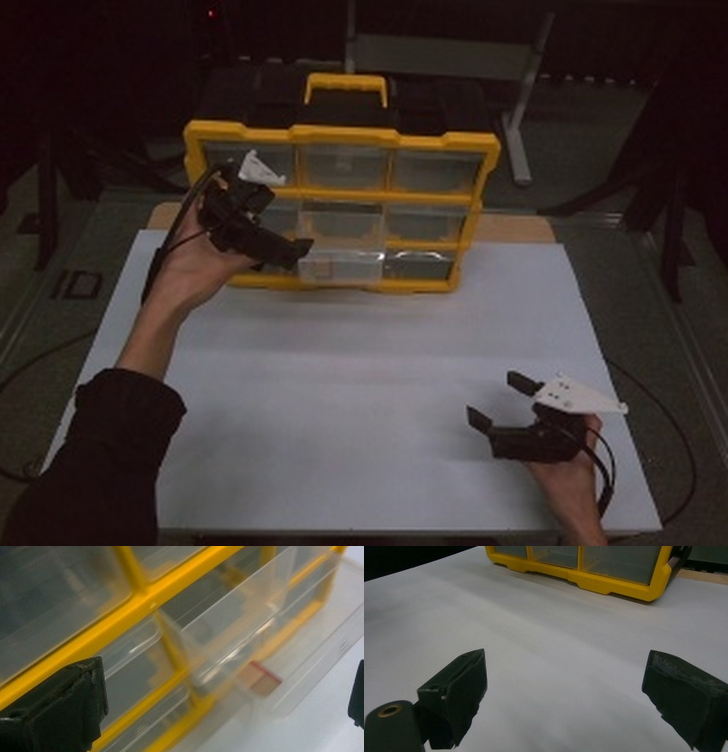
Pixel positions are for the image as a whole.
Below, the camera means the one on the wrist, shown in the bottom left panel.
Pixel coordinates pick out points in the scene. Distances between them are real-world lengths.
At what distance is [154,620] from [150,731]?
0.15m

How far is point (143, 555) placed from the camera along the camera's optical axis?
0.14 m

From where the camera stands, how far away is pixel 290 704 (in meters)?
0.12

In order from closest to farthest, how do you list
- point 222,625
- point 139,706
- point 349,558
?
point 222,625 < point 139,706 < point 349,558

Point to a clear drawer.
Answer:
(299, 636)

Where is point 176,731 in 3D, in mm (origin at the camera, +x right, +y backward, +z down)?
(-6, -295, 99)

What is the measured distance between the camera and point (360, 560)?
1.327 ft

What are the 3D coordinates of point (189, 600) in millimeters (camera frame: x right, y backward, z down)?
(6, -194, -38)

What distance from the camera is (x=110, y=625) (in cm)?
14.9

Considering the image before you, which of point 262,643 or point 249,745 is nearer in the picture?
point 249,745

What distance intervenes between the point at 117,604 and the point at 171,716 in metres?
0.17

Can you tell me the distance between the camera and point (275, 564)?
18.2 cm

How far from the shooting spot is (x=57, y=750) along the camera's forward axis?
6.4cm

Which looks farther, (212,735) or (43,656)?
(212,735)

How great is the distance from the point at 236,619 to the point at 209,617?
35 mm

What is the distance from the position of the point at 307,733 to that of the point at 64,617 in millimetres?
285

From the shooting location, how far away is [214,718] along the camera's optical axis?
319mm

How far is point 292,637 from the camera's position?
35.5 cm
